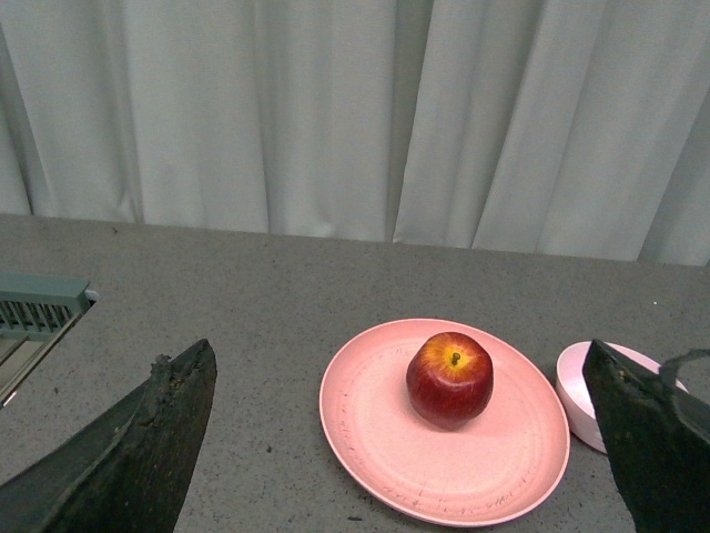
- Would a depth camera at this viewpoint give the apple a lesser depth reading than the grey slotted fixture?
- Yes
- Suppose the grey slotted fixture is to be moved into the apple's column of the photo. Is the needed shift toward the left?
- No
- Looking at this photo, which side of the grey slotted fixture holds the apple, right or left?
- Right
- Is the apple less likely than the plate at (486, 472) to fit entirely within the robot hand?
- No
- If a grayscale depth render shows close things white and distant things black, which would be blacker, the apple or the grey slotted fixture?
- The grey slotted fixture
